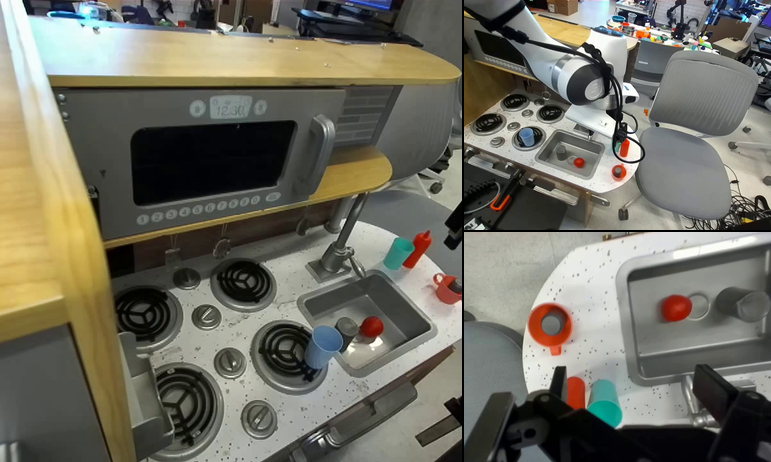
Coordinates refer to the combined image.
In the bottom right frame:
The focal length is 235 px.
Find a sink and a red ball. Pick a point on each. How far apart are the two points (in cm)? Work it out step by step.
Sink: pixel (625, 311), depth ≈ 31.3 cm
Red ball: pixel (676, 308), depth ≈ 34.0 cm
Gap in the image plane ≈ 7.9 cm
Depth gap = 34.0 - 31.3 = 2.7 cm
Straight-line distance = √(gap in the image plane² + depth gap²) = √(7.9² + 2.7²) = 8.3 cm
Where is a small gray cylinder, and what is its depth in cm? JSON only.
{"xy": [551, 324], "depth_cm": 27.8}
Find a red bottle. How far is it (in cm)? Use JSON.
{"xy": [575, 391], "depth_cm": 32.3}
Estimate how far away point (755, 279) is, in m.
0.349
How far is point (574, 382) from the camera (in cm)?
34.0
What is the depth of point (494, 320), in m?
0.891
